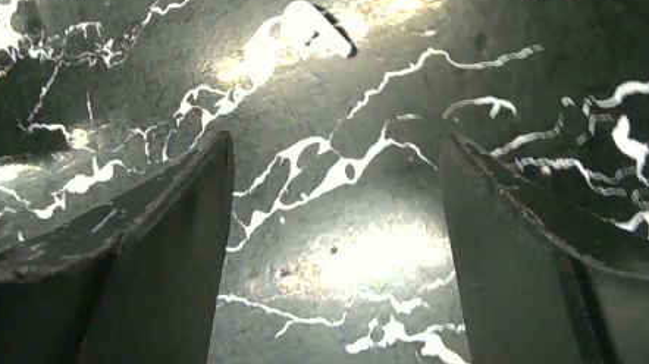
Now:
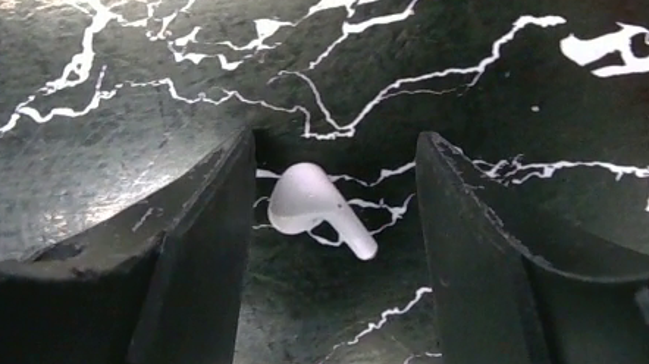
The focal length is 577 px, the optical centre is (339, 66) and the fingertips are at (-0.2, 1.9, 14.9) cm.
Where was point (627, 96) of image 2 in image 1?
out of view
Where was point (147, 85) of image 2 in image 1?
out of view
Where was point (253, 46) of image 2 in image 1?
out of view
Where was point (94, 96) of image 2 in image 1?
out of view
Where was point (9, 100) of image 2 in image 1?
[146, 4]
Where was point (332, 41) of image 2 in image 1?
out of view
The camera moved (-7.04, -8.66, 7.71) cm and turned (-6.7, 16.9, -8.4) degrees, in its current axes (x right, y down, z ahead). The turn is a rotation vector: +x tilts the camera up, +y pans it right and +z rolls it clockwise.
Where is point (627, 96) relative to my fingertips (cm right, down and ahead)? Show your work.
In image 1: out of view, so can't triangulate
Depth ≈ 15.1 cm
Right of the camera = (x − centre x) × depth / focal length = (627 − 339) × 15.1 / 577 = 7.5 cm
Down from the camera = (y − centre y) × depth / focal length = (96 − 66) × 15.1 / 577 = 0.8 cm
Offset = (right, down, depth) − fingertips = (7.5, 0.8, 15.1) − (-0.2, 1.9, 14.9) = (7.7, -1.1, 0.2) cm
Between the fingers? no
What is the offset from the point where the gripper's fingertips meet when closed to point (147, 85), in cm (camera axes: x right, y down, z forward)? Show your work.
In image 1: out of view, so can't triangulate
Depth ≈ 15.3 cm
Right of the camera = (x − centre x) × depth / focal length = (147 − 339) × 15.3 / 577 = -5.1 cm
Down from the camera = (y − centre y) × depth / focal length = (85 − 66) × 15.3 / 577 = 0.5 cm
Offset = (right, down, depth) − fingertips = (-5.1, 0.5, 15.3) − (-0.2, 1.9, 14.9) = (-4.9, -1.4, 0.4) cm
Between the fingers? maybe
